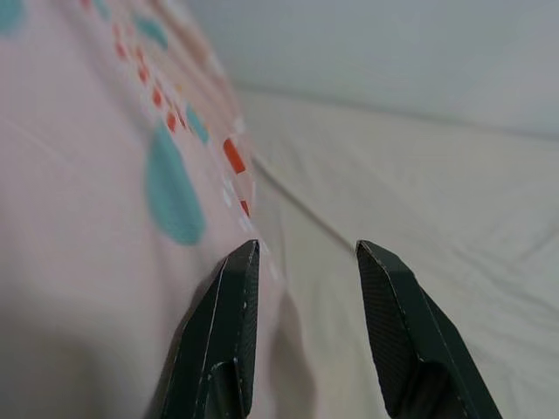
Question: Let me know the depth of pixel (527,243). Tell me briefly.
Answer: Somewhere near 0.606 m.

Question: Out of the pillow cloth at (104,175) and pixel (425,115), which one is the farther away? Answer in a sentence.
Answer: Pixel (425,115) is the more distant one.

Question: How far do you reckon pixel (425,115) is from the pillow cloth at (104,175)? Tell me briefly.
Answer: 0.965 m or so.

